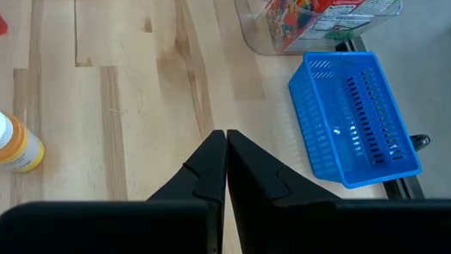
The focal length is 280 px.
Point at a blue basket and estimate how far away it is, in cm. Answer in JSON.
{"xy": [362, 155], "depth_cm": 36.2}
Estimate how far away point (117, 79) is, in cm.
30.9
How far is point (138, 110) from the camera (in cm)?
30.3
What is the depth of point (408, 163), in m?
0.317
